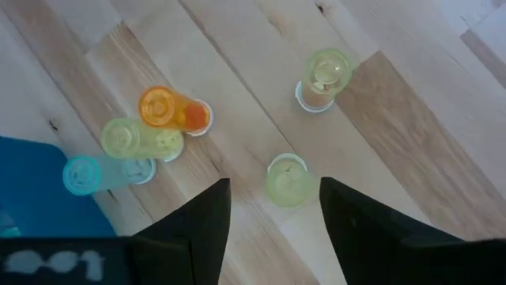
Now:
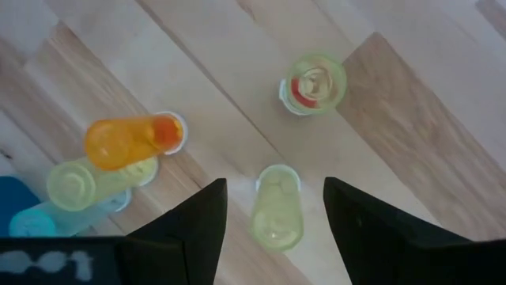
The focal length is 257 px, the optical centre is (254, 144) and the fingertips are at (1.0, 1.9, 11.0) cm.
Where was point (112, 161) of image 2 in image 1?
[158, 120]
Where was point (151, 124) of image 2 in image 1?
[184, 108]
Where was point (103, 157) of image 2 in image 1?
[151, 116]
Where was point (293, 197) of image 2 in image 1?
[300, 185]
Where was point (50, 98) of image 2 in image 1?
[101, 82]
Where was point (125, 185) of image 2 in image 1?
[155, 155]
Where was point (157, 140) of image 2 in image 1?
[187, 121]
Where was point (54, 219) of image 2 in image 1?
[100, 165]
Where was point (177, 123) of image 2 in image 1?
[206, 109]
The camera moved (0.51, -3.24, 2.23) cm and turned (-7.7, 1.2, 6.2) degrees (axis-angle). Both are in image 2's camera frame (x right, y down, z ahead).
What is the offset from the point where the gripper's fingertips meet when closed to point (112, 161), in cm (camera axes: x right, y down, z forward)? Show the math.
In image 1: (158, 120)
Lens distortion: small
Corrected for the turn = (158, 120) rotated by (7.7, -1.2, -6.2) degrees = (146, 95)
Shift in y = 95 - 161 = -66 px
Pixels from centre = 95 - 144 = -49 px
Depth = (focal length * move down - pixels from centre * move ahead) / shift = (257 * (-3.24) - (-49) * 2.23) / (-66) = (-832.68 - (-109.27)) / (-66) = -723.41 / (-66) = 11.0 cm
Right of the camera = (x - centre x) * depth / focal length = (112 - 254) * 11.0 / 257 = -6.1 cm
Down from the camera = (y - centre y) * depth / focal length = (161 - 144) * 11.0 / 257 = 0.7 cm
From the fingertips = (right, down, depth) - fingertips = (-6.1, 0.7, 11.0) - (1.0, 1.9, 11.0) = (-7.1, -1.2, 0.0) cm
Is that point where the fingertips would close? no
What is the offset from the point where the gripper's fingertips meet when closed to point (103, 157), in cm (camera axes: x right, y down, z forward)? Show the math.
In image 1: (151, 116)
Lens distortion: small
Corrected for the turn = (151, 116) rotated by (7.7, -1.2, -6.2) degrees = (138, 92)
Shift in y = 92 - 157 = -65 px
Pixels from centre = 92 - 144 = -52 px
Depth = (focal length * move down - pixels from centre * move ahead) / shift = (257 * (-3.24) - (-52) * 2.23) / (-65) = (-832.68 - (-115.96)) / (-65) = -716.72 / (-65) = 11.0 cm
Right of the camera = (x - centre x) * depth / focal length = (103 - 254) * 11.0 / 257 = -6.5 cm
Down from the camera = (y - centre y) * depth / focal length = (157 - 144) * 11.0 / 257 = 0.6 cm
From the fingertips = (right, down, depth) - fingertips = (-6.5, 0.6, 11.0) - (1.0, 1.9, 11.0) = (-7.5, -1.3, 0.0) cm
Is that point where the fingertips would close? no
